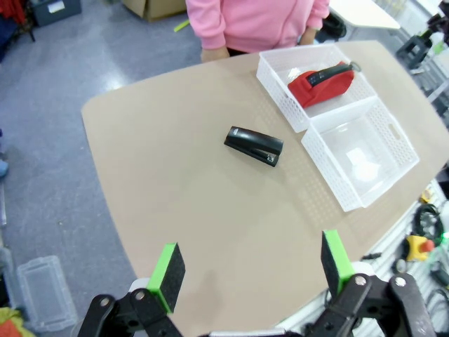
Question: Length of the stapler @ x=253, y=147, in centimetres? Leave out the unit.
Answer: 11.1

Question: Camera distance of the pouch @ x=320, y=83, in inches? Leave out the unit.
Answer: 21.3

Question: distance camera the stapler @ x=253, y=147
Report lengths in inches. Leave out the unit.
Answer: 19.8

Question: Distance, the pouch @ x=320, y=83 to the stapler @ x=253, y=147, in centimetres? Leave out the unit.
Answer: 23.1

